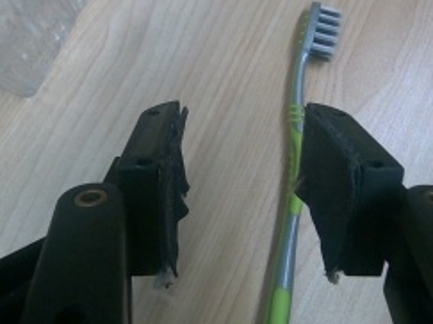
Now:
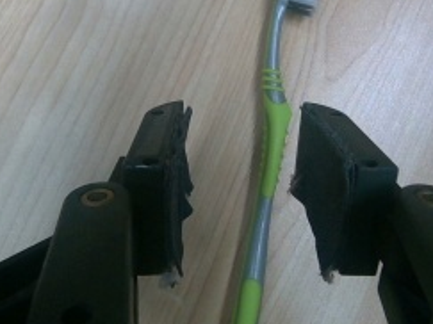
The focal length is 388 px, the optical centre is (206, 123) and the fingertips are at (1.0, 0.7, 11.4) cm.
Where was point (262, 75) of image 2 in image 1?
[289, 110]
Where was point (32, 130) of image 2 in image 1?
[89, 154]
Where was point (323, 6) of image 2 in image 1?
[340, 54]
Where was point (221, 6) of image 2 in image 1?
[253, 52]
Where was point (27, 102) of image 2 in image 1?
[86, 130]
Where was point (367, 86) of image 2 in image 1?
[380, 121]
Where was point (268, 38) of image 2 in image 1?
[293, 79]
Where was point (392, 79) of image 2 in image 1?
[402, 115]
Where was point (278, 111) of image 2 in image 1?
[301, 137]
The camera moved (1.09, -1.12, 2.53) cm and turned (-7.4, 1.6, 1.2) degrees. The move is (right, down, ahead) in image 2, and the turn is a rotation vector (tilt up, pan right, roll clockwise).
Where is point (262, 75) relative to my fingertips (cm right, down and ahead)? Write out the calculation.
In image 1: (289, 110)
Lens distortion: small
With the camera's turn undone = (289, 110) rotated by (7.4, -1.6, -1.2) degrees = (278, 58)
Parallax in y = 58 - 75 = -17 px
Pixels from centre = 58 - 123 = -65 px
Depth = (focal length * move down - pixels from centre * move ahead) / parallax = (388 * (-1.12) - (-65) * 2.53) / (-17) = (-434.56 - (-164.45)) / (-17) = -270.11 / (-17) = 15.9 cm
Right of the camera = (x - centre x) * depth / focal length = (262 - 206) * 15.9 / 388 = 2.3 cm
Down from the camera = (y - centre y) * depth / focal length = (75 - 123) * 15.9 / 388 = -2.0 cm
From the fingertips = (right, down, depth) - fingertips = (2.3, -2.0, 15.9) - (1.0, 0.7, 11.4) = (1.3, -2.7, 4.5) cm
Between the fingers? no
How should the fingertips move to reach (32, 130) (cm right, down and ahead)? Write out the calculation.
In image 1: (89, 154)
Lens distortion: small
With the camera's turn undone = (89, 154) rotated by (7.4, -1.6, -1.2) degrees = (78, 106)
Parallax in x = 78 - 32 = 46 px
Pixels from centre = 78 - 206 = -128 px
Depth = (focal length * move right - pixels from centre * move ahead) / parallax = (388 * 1.09 - (-128) * 2.53) / 46 = (422.92 - (-323.84)) / 46 = 746.76 / 46 = 16.2 cm
Right of the camera = (x - centre x) * depth / focal length = (32 - 206) * 16.2 / 388 = -7.3 cm
Down from the camera = (y - centre y) * depth / focal length = (130 - 123) * 16.2 / 388 = 0.3 cm
From the fingertips = (right, down, depth) - fingertips = (-7.3, 0.3, 16.2) - (1.0, 0.7, 11.4) = (-8.3, -0.4, 4.8) cm
Between the fingers? no
